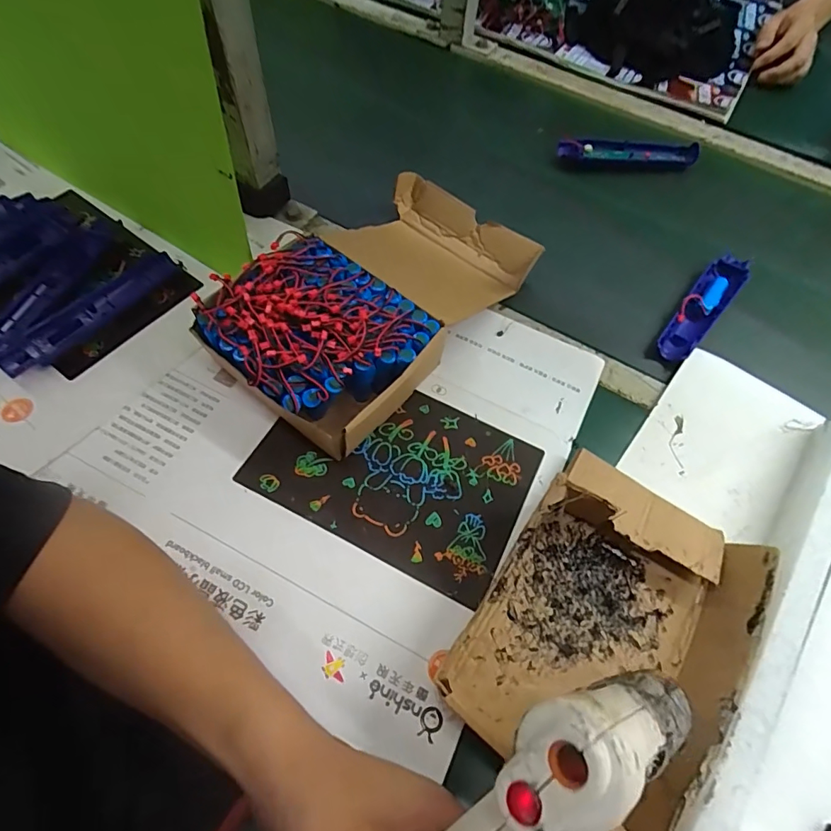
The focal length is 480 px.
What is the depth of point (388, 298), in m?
0.40
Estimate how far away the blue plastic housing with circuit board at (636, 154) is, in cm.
59.6
